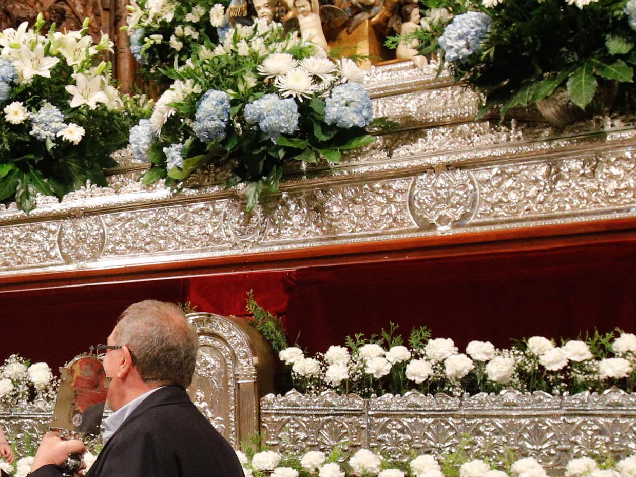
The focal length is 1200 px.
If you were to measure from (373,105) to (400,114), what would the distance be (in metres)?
0.11

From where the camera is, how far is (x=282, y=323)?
15.1 feet

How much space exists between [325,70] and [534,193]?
0.98 metres

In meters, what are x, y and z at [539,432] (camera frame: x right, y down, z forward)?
(0.69, 0.61, 3.81)

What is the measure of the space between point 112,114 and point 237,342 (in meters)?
1.92

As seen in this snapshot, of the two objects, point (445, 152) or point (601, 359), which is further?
point (445, 152)

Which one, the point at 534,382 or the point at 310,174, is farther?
the point at 310,174

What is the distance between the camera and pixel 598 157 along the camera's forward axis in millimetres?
4313

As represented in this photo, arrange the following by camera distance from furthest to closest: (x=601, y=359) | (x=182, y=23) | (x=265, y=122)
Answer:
(x=182, y=23), (x=265, y=122), (x=601, y=359)

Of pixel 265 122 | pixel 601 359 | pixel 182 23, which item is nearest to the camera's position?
pixel 601 359

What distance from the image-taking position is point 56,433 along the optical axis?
3.38 meters

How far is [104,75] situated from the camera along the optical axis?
234 inches

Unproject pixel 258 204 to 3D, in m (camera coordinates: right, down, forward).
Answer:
(-0.25, -0.14, 4.88)

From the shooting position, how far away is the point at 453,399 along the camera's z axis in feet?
13.0

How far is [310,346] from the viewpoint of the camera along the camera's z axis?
15.0ft

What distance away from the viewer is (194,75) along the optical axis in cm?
490

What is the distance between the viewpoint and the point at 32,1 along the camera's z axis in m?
9.50

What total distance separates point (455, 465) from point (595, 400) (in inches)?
18.7

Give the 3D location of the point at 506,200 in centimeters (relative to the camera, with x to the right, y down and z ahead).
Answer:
(69, -14, 445)

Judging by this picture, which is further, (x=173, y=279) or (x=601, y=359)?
(x=173, y=279)

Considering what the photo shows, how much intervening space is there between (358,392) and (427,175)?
3.12 ft

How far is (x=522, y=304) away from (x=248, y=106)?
4.31ft

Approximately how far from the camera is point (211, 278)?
15.8ft
